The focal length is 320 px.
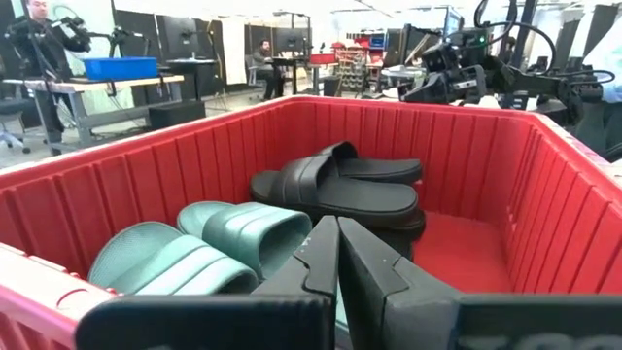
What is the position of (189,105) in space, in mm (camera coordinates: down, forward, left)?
(-829, 3579, 1418)

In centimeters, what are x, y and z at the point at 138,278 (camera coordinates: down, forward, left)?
(8.3, 25.9, 14.5)

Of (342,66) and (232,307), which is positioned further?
(342,66)

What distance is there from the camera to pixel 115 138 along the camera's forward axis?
3.359 metres

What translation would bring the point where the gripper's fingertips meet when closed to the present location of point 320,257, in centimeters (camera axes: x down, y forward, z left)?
(-0.1, -3.6, 0.9)

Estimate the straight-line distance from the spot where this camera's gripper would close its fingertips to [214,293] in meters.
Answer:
0.179

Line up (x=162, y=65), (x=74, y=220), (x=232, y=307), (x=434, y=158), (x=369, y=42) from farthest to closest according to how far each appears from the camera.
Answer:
(x=369, y=42) → (x=162, y=65) → (x=434, y=158) → (x=74, y=220) → (x=232, y=307)

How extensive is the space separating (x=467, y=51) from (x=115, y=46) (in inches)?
154.94

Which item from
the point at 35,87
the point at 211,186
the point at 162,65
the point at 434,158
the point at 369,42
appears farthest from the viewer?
the point at 369,42

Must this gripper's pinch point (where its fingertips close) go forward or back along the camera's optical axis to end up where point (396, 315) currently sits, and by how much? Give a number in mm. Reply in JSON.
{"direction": "back", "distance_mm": 55}

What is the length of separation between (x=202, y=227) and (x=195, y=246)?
56 millimetres

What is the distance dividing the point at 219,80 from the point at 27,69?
89.70 inches

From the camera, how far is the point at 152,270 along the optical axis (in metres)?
0.265

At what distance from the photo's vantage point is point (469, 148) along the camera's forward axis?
536 mm

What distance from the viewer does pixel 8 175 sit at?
236 mm

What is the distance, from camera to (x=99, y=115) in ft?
10.224

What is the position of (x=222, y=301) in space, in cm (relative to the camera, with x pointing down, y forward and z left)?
(1.3, 3.4, 1.0)

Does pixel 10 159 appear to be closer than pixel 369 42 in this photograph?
Yes

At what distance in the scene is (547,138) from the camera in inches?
14.40

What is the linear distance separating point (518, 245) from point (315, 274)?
0.421 m

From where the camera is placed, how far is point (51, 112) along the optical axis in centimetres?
312.4

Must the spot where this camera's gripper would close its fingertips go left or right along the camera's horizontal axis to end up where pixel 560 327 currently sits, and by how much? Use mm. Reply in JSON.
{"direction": "right", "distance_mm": 18}

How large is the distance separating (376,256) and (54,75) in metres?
4.078

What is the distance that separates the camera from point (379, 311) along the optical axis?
2.49 inches

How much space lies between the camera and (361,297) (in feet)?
0.248

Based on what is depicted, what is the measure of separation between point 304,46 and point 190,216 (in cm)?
567.3

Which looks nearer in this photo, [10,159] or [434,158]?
[434,158]
